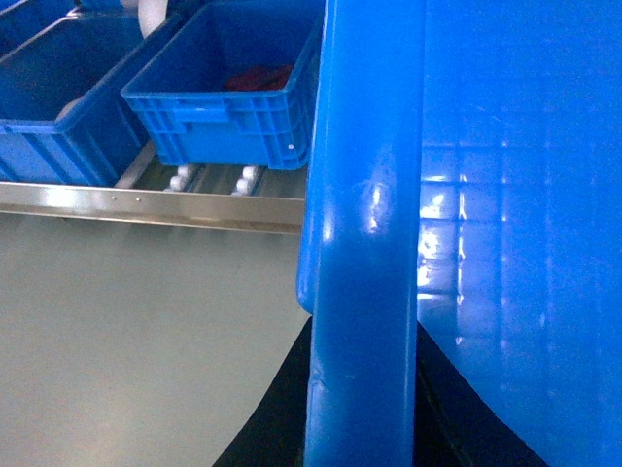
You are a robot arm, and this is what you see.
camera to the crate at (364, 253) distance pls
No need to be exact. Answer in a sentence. The crate at (364, 253) sits about 66 millimeters away.
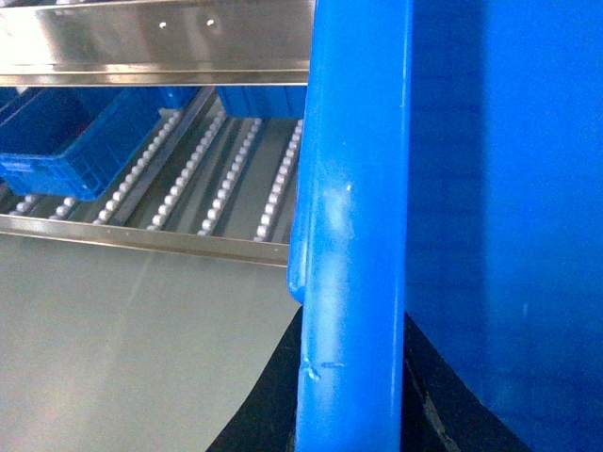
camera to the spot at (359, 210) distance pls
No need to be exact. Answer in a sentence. The spot at (359, 210) sits about 66 millimeters away.
